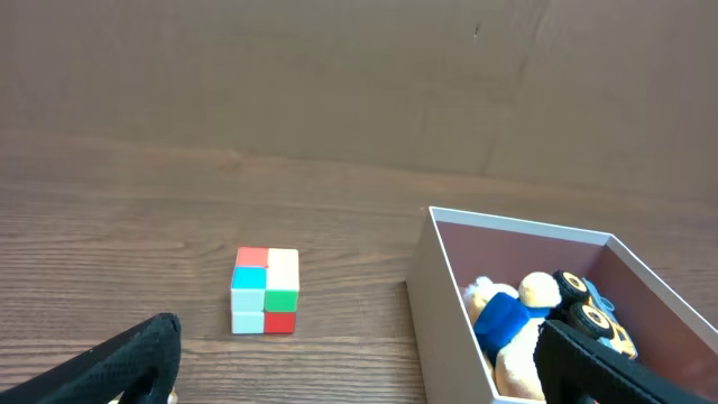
Question: Compared with the jaws, is the cube at x=265, y=276 on the left or the right?
Answer: Left.

Question: Along the line the hand is pointing, how far ahead of the fingertips does the cube at x=265, y=276 lie?
Answer: 15.6 centimeters.

